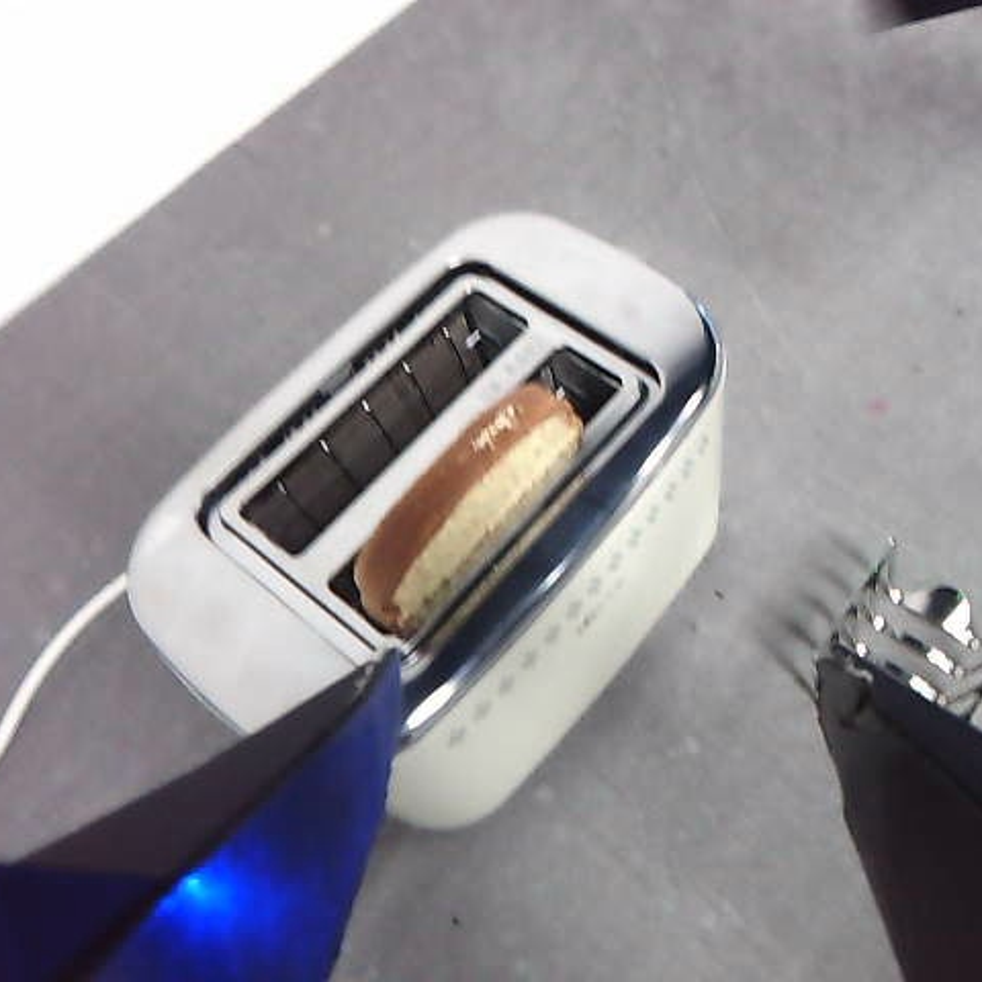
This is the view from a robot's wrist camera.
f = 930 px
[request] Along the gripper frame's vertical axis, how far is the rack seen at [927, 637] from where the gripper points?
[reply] 17.8 cm down
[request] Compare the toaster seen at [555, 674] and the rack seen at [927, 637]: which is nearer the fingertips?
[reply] toaster
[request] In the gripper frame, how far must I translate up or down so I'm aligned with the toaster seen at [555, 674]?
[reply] 14.5 cm down
